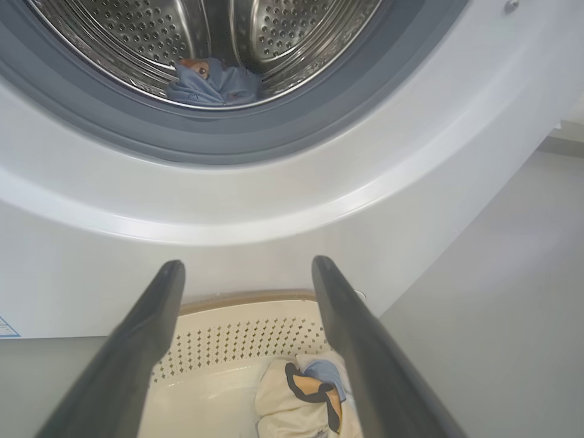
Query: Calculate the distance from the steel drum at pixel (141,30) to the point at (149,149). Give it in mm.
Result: About 328 millimeters.
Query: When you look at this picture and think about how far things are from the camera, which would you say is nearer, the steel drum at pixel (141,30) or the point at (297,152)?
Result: The point at (297,152).
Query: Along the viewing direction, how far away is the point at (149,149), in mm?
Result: About 214 millimeters.
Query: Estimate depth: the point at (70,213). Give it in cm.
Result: About 22.6 centimeters.
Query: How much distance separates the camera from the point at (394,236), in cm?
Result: About 34.4 centimeters.
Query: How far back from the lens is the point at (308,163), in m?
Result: About 0.263 meters.
